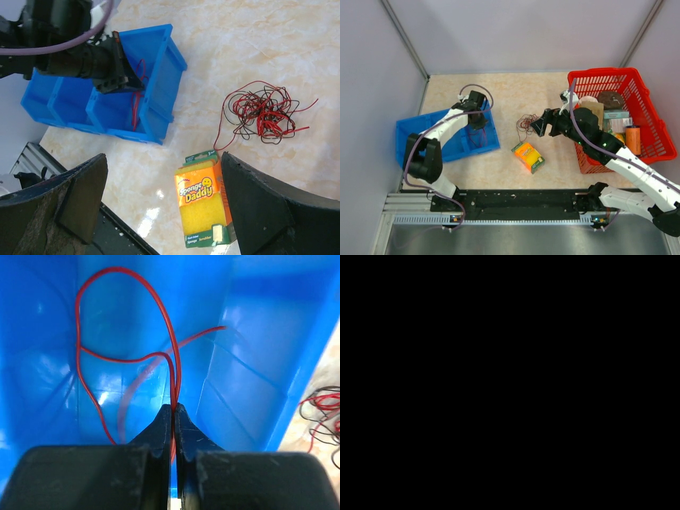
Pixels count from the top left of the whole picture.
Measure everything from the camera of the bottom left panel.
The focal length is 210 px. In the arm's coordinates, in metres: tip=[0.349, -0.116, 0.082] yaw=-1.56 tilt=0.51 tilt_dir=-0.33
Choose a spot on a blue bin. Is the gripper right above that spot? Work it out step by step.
Blue bin: at (255, 361)
Going straight down, the gripper lands at: (162, 376)
Gap right in the picture ≈ 0.053 m
Gap up in the picture ≈ 0.034 m
Picture right, in the arm's axes = (cos(yaw), sin(yaw)) = (cos(-1.56), sin(-1.56)) = (0.011, -1.000)
Picture up, in the arm's axes = (-sin(yaw), cos(yaw)) = (1.000, 0.011)
Move = gap right · picture right + gap up · picture up = 0.053 · (0.011, -1.000) + 0.034 · (1.000, 0.011) = (0.035, -0.053) m
New position = tip + move = (0.349, -0.116) + (0.035, -0.053) = (0.384, -0.169) m
Length of the move = √(0.035² + (-0.053)²) = 0.064 m
Lined up (within 0.02 m)? 0.064 ≥ 0.02, so no
